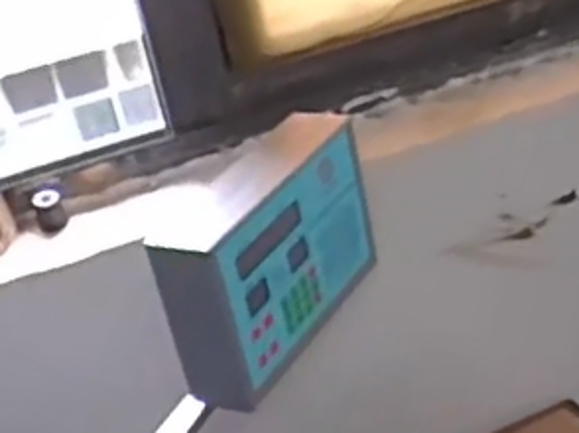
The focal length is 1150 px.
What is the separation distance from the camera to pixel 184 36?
1045 millimetres

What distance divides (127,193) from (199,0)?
0.602 ft

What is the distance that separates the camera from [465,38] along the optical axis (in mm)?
1145

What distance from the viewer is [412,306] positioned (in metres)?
1.144

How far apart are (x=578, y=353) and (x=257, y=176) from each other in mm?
524

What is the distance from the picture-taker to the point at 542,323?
123.3 centimetres

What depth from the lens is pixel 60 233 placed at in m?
1.051

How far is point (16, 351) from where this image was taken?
3.389ft

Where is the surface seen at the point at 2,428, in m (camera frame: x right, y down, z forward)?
(-0.252, 0.189, 1.057)

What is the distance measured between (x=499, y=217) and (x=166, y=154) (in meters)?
0.333

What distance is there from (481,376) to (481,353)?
0.097ft

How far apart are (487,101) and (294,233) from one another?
29.3cm

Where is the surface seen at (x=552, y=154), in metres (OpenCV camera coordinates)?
(0.262, -0.063, 1.137)

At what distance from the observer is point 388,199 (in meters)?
1.096

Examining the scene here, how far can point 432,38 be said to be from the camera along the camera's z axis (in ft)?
3.720

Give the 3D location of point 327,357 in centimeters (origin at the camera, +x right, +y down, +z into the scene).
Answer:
(3.6, 13.3, 109.0)

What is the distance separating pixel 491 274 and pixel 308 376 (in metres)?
0.235

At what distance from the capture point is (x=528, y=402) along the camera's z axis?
1259mm
